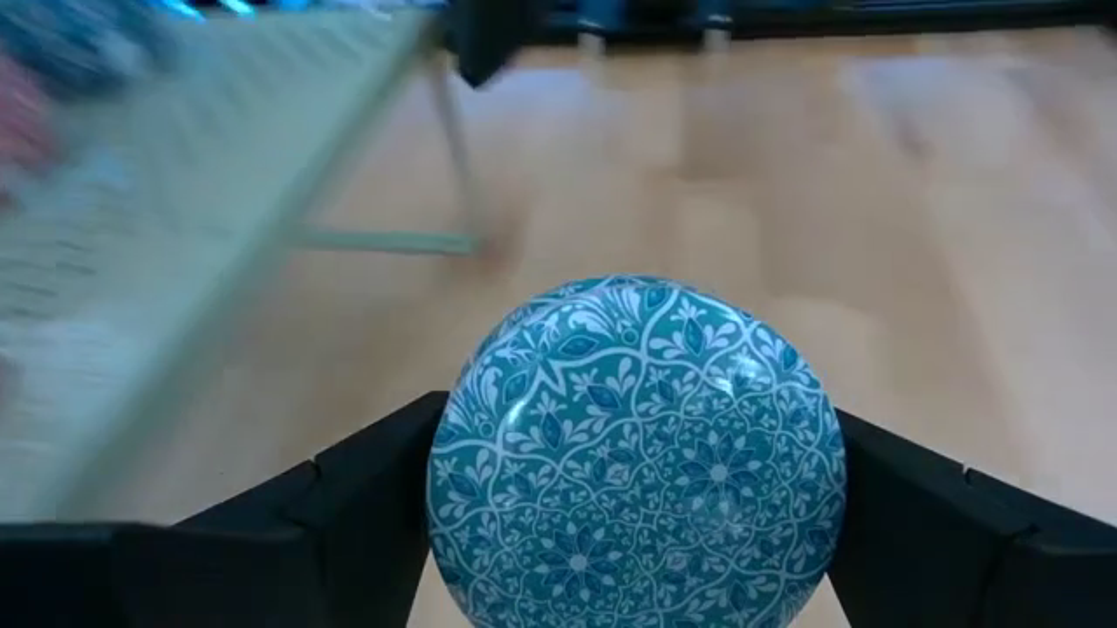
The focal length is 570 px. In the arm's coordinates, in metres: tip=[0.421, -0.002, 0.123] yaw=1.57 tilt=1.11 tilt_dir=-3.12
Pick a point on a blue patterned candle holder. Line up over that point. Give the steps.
Blue patterned candle holder: pixel (637, 449)
Spot straight below the gripper: (615, 417)
Offset right in the picture ≈ 0.001 m
Offset up in the picture ≈ -0.021 m
Picture right, in the arm's axes = (cos(yaw), sin(yaw)) = (cos(1.57), sin(1.57)) = (0.001, 1.000)
Picture up, in the arm's axes = (-sin(yaw), cos(yaw)) = (-1.000, 0.001)
Move = offset right × picture right + offset up × picture up = 0.001 × (0.001, 1.000) + (-0.021) × (-1.000, 0.001) = (0.021, 0.001) m
New position = tip + move = (0.421, -0.002) + (0.021, 0.001) = (0.442, -0.001) m
Distance to move = √(0.021² + 0.001²) = 0.021 m
Already lined up (within 0.02 m)? 0.021 ≥ 0.02, so no
